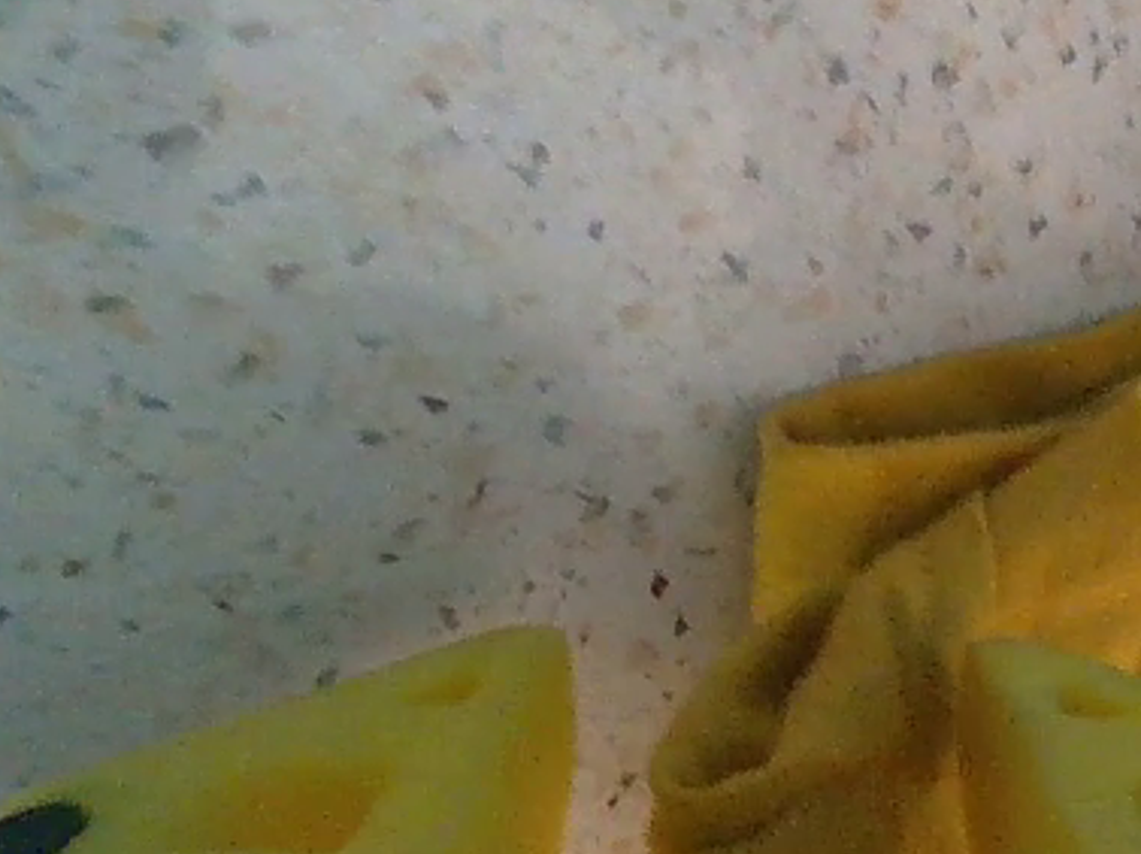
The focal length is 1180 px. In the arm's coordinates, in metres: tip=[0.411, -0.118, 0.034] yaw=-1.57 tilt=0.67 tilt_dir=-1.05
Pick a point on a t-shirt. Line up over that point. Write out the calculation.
T-shirt: pixel (824, 785)
Going straight down, the gripper lands at: (763, 697)
Error right in the picture ~ 0.001 m
Error up in the picture ~ -0.004 m
Picture right, in the arm's axes = (cos(yaw), sin(yaw)) = (cos(-1.57), sin(-1.57)) = (0.001, -1.000)
Picture up, in the arm's axes = (-sin(yaw), cos(yaw)) = (1.000, 0.001)
Move = error right * picture right + error up * picture up = 0.001 * (0.001, -1.000) + (-0.004) * (1.000, 0.001) = (-0.004, -0.001) m
New position = tip + move = (0.411, -0.118) + (-0.004, -0.001) = (0.407, -0.119) m
Length of the move = sqrt((-0.004)**2 + (-0.001)**2) = 0.004 m
Lined up already (within 0.02 m)? 0.004 < 0.02, so yes
